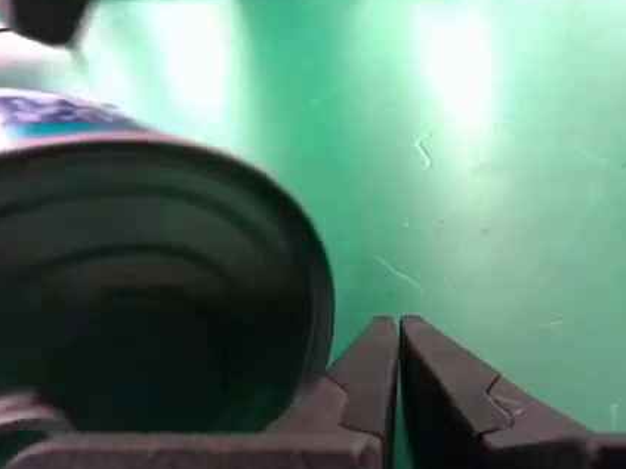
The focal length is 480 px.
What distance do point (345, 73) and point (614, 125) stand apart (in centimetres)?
12.1

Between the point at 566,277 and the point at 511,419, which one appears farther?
the point at 566,277

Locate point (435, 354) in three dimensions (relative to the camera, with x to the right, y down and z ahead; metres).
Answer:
(0.021, 0.021, 0.081)

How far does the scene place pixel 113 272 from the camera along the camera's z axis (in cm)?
8.5

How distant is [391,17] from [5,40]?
0.992 ft

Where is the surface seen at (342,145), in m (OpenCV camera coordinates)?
(0.012, -0.035, 0.188)

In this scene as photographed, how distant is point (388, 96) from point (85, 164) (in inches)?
6.15

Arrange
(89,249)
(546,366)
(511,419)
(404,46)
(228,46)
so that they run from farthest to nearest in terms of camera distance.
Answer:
(228,46)
(404,46)
(546,366)
(89,249)
(511,419)

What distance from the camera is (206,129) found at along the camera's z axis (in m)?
0.222

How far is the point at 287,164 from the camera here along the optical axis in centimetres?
18.7

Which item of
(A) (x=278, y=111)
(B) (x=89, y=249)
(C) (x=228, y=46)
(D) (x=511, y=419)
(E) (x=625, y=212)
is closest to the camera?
(D) (x=511, y=419)

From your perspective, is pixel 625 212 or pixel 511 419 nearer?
pixel 511 419

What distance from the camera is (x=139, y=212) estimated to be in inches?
3.24

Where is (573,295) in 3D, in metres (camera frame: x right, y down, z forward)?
(0.066, 0.015, 0.116)

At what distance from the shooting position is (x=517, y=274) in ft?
0.409

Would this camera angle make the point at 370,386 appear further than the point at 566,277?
No

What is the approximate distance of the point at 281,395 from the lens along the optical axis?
105 millimetres

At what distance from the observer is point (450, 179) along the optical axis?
0.521 ft

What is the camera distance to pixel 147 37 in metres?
0.330

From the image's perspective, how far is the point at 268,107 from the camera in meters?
0.224

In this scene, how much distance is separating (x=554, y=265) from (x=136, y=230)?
0.339 ft

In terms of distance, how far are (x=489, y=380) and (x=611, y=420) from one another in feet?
0.148

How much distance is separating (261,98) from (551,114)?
0.424 feet
